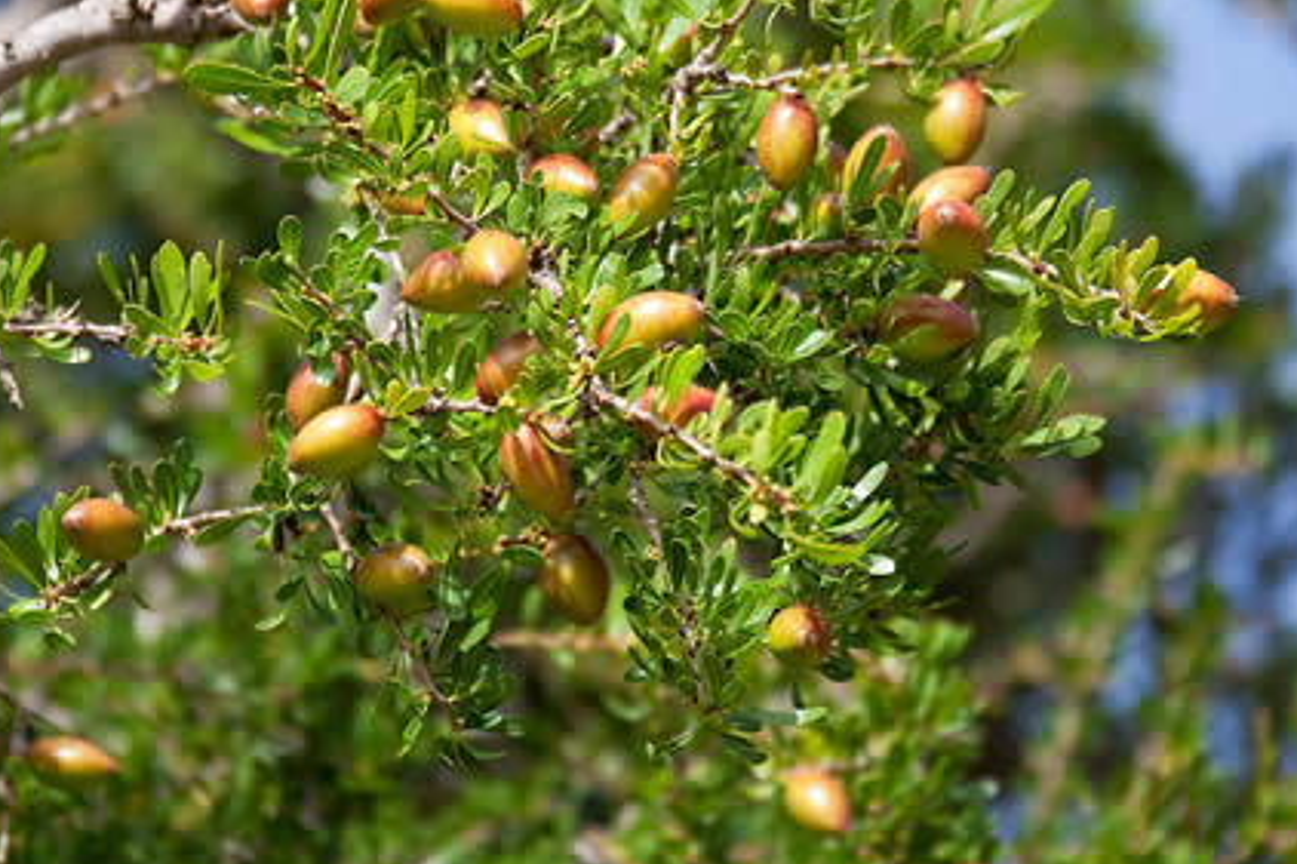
**Question:** Give me the depth of the argan fruit seen at 656,321. Reply in plain English.
**Answer:** The argan fruit seen at 656,321 lies at roughly 67.3 cm from the camera.

**Question:** What would you say the width of the argan fruit seen at 656,321 is? Reply in plain English.
**Answer:** The estimated width of the argan fruit seen at 656,321 is 1.5 cm.

**Question:** What does the argan fruit seen at 656,321 measure lengthwise? Reply in plain English.
**Answer:** In real life, the argan fruit seen at 656,321 is about 2.9 cm long.

